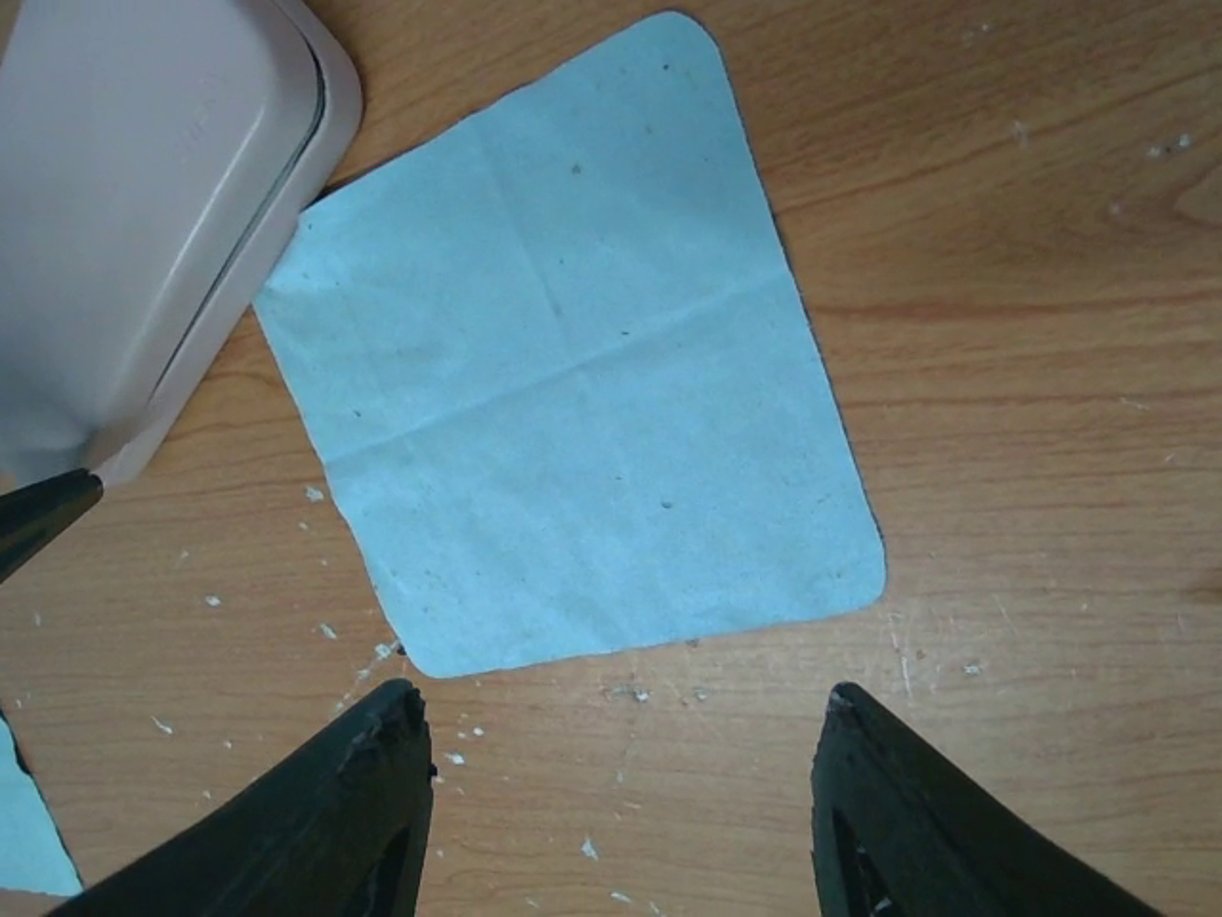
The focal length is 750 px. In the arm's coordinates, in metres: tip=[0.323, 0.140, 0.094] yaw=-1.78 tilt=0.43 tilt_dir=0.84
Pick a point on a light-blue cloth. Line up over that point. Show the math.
Light-blue cloth: pixel (575, 365)
Where the gripper would land: (761, 502)
Gap right in the picture ≈ -0.045 m
Gap up in the picture ≈ 0.029 m
Picture right, in the arm's axes = (cos(yaw), sin(yaw)) = (cos(-1.78), sin(-1.78)) = (-0.208, -0.978)
Picture up, in the arm's axes = (-sin(yaw), cos(yaw)) = (0.978, -0.208)
Move = gap right · picture right + gap up · picture up = -0.045 · (-0.208, -0.978) + 0.029 · (0.978, -0.208) = (0.038, 0.038) m
Target = tip + move = (0.323, 0.140) + (0.038, 0.038) = (0.361, 0.178) m
Distance to move = √(0.038² + 0.038²) = 0.054 m
Lined up before the move (within 0.02 m)? 0.054 ≥ 0.02, so no
